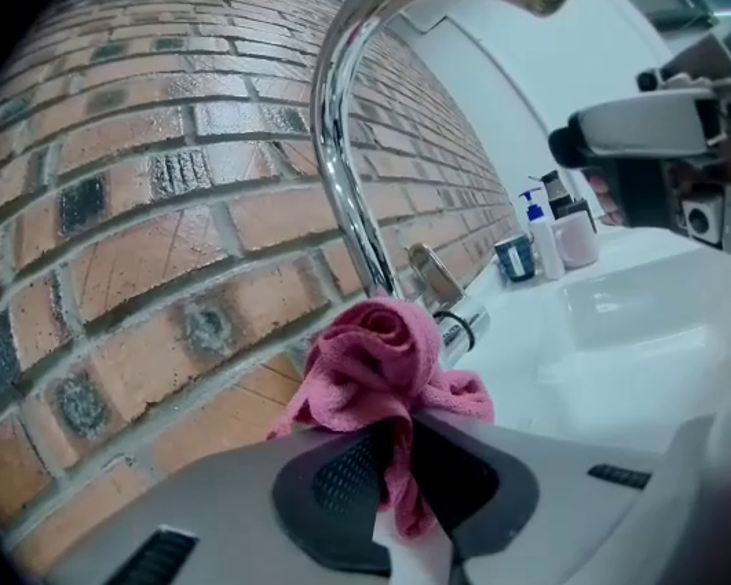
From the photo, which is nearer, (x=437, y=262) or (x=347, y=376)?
(x=347, y=376)

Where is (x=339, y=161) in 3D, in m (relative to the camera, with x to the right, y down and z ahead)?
(-0.016, -0.075, 0.111)

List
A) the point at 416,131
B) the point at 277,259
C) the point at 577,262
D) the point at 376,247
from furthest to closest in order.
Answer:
1. the point at 416,131
2. the point at 577,262
3. the point at 277,259
4. the point at 376,247

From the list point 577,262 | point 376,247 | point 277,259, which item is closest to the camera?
point 376,247

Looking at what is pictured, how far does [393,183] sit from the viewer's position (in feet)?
0.94

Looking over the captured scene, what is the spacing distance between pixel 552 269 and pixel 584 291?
0.07 m

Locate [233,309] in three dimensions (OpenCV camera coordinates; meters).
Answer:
(-0.090, 0.010, 0.133)

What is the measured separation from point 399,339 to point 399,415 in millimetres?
35

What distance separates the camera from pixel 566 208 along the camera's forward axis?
1.569 ft

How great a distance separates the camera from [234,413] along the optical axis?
0.371ft

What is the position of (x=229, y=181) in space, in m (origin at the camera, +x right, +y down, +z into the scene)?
(-0.113, -0.092, 0.149)

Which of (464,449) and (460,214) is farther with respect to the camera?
(460,214)

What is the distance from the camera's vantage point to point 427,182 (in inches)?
14.17

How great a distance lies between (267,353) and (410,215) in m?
0.26

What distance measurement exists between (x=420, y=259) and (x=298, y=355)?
0.13 metres

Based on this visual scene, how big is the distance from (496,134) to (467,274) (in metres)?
1.27

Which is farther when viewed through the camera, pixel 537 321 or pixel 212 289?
pixel 537 321

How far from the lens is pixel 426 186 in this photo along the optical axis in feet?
1.15

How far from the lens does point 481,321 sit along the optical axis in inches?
6.05

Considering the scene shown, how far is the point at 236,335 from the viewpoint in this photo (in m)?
0.13

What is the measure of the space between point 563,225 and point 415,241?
0.28 m

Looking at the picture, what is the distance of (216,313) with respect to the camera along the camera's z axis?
0.12 metres

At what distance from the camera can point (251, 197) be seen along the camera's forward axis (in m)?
0.16
